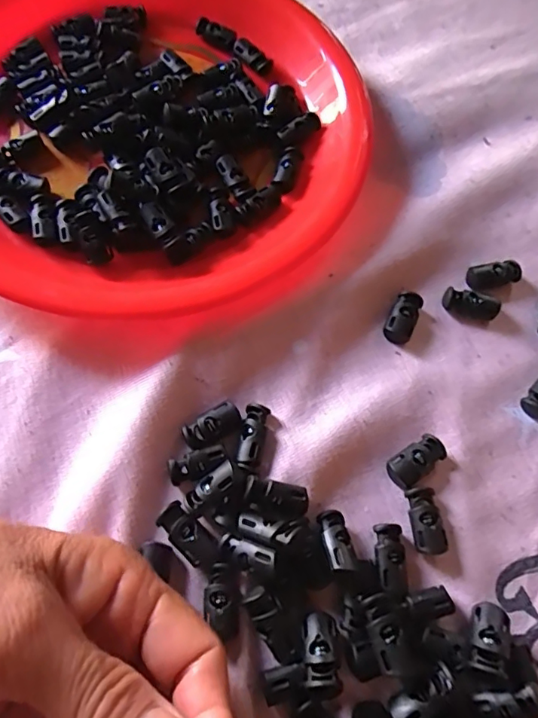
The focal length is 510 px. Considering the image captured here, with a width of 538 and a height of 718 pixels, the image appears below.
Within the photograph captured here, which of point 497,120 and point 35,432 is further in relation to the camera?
point 497,120

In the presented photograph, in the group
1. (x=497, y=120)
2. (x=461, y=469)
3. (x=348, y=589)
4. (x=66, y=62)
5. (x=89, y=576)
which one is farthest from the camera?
(x=497, y=120)

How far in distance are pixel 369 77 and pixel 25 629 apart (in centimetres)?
34.1

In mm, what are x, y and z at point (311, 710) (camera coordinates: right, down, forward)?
(15, 132, 206)

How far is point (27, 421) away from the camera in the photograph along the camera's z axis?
0.757 feet

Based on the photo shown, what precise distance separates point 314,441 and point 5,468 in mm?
140

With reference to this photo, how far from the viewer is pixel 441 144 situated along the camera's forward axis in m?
0.316

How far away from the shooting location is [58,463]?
22.9 centimetres

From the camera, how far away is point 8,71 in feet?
0.921

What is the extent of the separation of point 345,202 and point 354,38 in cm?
16.3

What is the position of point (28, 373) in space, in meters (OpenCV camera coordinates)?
(-0.116, 0.007, 0.238)

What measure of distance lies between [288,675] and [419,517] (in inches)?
3.27

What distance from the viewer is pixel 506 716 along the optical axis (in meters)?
0.212

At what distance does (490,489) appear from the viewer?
0.825 ft

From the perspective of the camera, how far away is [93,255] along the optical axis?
0.840 ft

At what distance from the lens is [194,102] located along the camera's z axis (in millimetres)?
288

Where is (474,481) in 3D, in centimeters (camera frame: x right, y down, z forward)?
(9.4, 5.5, 25.0)

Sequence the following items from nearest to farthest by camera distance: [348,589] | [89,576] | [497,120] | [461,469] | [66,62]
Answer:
[89,576]
[348,589]
[461,469]
[66,62]
[497,120]

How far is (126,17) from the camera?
30.5 centimetres

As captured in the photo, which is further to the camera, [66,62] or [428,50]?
[428,50]

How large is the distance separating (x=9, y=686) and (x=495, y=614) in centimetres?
18.2

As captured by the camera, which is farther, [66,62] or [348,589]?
[66,62]

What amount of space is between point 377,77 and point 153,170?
167 mm
